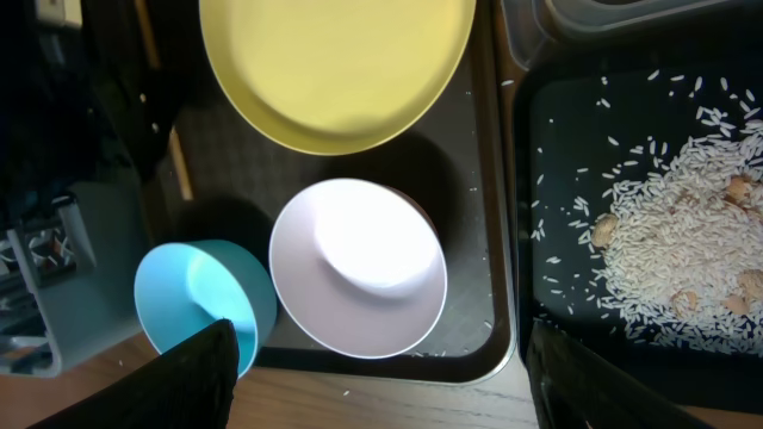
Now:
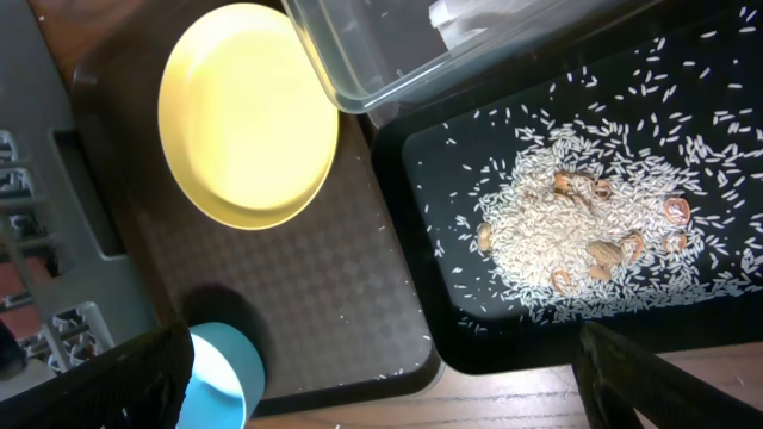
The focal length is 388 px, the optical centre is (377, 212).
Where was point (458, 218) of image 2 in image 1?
[577, 201]
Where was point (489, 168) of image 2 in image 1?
[642, 149]
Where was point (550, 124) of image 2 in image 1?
[750, 112]
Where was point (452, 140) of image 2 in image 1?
[606, 101]
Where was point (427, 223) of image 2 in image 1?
[535, 197]
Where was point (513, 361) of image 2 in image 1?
hidden
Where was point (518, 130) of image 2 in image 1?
[702, 110]
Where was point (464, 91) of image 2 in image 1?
[650, 40]
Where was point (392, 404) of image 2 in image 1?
[420, 384]
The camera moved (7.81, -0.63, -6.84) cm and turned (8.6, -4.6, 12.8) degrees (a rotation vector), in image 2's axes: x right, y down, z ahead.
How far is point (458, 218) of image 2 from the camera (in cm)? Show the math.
Match in image 1: (577, 201)
Lens distortion: small
Corrected for the turn = (577, 201) rotated by (-8.6, 4.6, -12.8) degrees = (616, 210)
Parallax in x = 616 - 458 = 158 px
Pixels from centre = 616 - 377 = 239 px
Depth = (focal length · move right - pixels from centre · move ahead) / parallax = (388 · 7.81 - 239 · (-6.84)) / 158 = (3030.28 - (-1634.76)) / 158 = 4665.04 / 158 = 29.5 cm
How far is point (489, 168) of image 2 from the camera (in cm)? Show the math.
Match in image 1: (642, 149)
Lens distortion: small
Corrected for the turn = (642, 149) rotated by (-8.6, 4.6, -12.8) degrees = (667, 143)
Parallax in x = 667 - 489 = 178 px
Pixels from centre = 667 - 377 = 290 px
Depth = (focal length · move right - pixels from centre · move ahead) / parallax = (388 · 7.81 - 290 · (-6.84)) / 178 = (3030.28 - (-1983.6)) / 178 = 5013.88 / 178 = 28.2 cm
